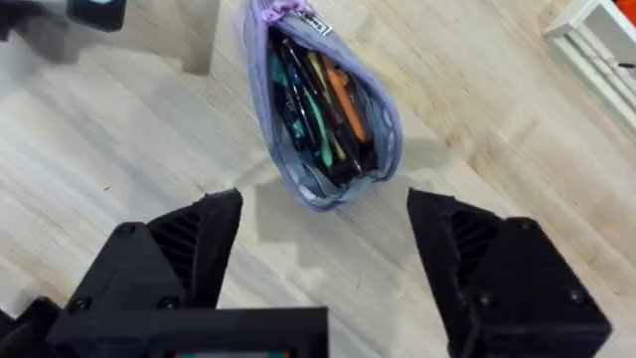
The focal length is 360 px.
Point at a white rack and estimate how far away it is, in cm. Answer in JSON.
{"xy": [596, 40], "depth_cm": 38.2}
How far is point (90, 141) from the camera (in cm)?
37.6
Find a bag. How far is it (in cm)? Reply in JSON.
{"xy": [320, 109], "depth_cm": 35.2}
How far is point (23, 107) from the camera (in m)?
0.369
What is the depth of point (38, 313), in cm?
37.9
